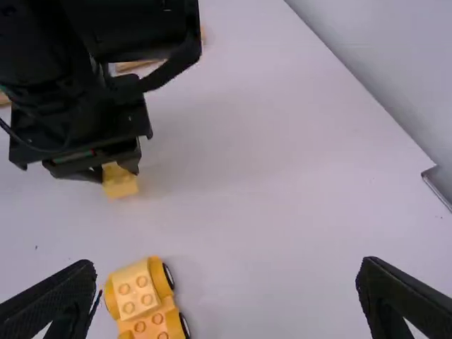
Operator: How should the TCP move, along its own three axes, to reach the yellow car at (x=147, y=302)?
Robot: 6.9 centimeters to the left / 12.8 centimeters down / 9.1 centimeters forward.
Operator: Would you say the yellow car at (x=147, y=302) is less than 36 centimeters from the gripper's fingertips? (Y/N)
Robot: Y.
